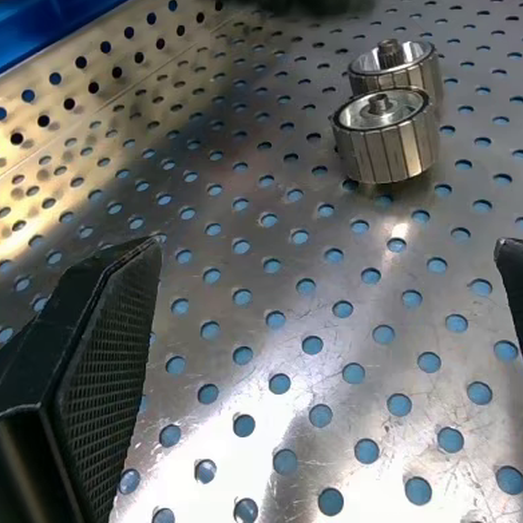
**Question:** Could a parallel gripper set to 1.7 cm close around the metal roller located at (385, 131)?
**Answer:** No.

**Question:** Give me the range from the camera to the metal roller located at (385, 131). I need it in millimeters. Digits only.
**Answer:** 172

